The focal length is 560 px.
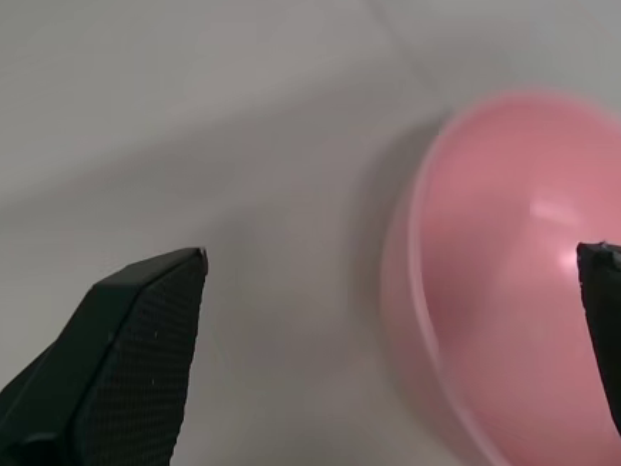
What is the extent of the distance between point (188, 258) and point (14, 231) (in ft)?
0.29

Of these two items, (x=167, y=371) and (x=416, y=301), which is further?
(x=416, y=301)

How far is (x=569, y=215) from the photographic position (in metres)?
0.22

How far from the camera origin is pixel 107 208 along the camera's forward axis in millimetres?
170

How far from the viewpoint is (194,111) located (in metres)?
0.19

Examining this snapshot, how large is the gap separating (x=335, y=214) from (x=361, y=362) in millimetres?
52

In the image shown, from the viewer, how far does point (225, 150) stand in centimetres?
19.3

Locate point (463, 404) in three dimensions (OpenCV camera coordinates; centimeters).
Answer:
(3.7, 4.1, 13.5)

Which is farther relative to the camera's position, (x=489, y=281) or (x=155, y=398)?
(x=489, y=281)

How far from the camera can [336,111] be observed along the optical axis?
218 millimetres

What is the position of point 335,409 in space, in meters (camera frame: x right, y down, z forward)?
(0.008, 0.053, 0.173)

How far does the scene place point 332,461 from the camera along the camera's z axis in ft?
0.55

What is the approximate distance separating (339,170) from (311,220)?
0.03 m

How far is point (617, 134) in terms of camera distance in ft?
0.66

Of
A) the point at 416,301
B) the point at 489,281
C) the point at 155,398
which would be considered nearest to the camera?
the point at 155,398

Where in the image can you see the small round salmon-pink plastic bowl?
[561, 290]

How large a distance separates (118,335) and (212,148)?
0.421 ft

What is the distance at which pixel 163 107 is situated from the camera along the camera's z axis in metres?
0.19
